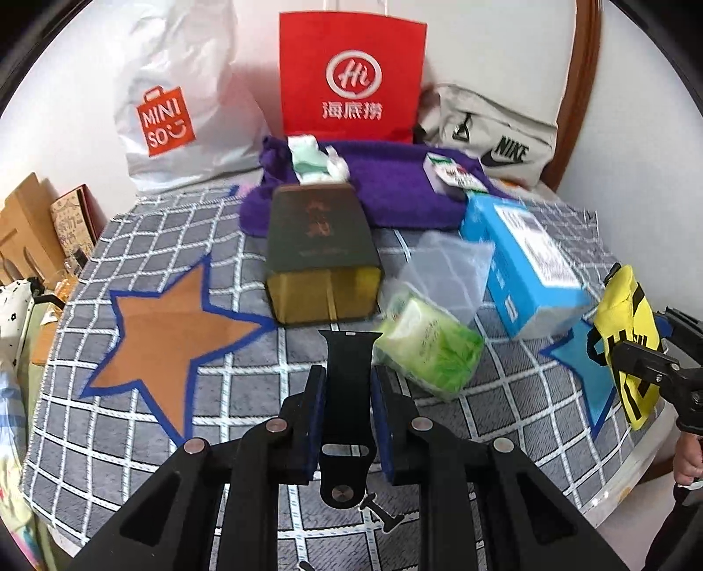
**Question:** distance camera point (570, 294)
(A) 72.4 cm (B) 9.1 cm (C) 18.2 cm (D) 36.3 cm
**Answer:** (C) 18.2 cm

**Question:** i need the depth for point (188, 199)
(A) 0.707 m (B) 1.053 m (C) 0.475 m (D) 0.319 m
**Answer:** (D) 0.319 m

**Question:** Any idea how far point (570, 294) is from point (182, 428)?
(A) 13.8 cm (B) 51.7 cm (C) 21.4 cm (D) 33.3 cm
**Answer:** (D) 33.3 cm

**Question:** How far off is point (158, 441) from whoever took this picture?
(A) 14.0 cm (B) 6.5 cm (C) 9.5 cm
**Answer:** (A) 14.0 cm

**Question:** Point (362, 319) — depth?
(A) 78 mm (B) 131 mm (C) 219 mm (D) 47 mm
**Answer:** (C) 219 mm

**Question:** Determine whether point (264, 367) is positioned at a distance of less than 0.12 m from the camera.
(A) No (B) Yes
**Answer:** (A) No

